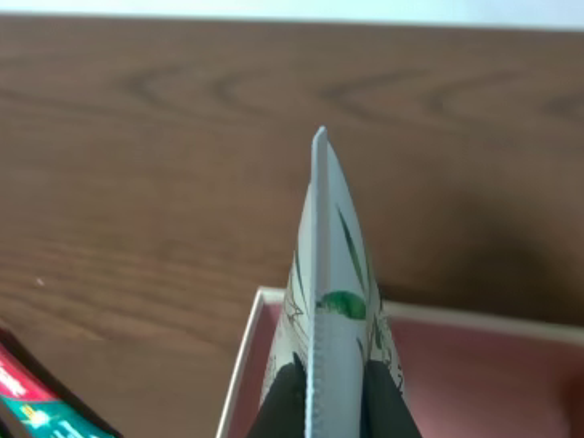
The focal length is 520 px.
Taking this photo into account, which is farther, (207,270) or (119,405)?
(207,270)

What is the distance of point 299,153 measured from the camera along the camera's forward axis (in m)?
0.45

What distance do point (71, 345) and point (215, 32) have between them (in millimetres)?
335

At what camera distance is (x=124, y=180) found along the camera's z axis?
0.46m

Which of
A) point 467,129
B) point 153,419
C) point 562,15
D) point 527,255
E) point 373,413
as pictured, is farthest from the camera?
point 562,15

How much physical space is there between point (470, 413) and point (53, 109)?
0.45m

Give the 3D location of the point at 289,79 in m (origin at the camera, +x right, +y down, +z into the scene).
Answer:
(-0.001, -0.132, 0.494)

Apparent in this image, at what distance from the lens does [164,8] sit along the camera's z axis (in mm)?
561

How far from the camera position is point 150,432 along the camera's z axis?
340 millimetres

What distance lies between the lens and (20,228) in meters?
0.44

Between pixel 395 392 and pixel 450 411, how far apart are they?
269mm

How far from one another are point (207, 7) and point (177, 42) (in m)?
0.05

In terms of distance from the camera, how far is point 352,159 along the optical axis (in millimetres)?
435

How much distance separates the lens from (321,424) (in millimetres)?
68

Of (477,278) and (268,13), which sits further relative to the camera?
(268,13)

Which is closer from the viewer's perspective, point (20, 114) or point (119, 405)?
point (119, 405)

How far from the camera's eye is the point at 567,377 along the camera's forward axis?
29.7 centimetres

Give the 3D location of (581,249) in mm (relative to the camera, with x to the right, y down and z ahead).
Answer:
(212, 22, 363)

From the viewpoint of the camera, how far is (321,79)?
0.49m

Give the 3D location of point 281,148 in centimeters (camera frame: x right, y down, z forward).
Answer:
(-0.8, -6.1, 45.1)

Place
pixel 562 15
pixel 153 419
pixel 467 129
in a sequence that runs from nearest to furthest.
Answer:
pixel 153 419, pixel 467 129, pixel 562 15

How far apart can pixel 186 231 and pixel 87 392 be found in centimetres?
13.2

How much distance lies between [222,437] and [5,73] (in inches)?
18.43
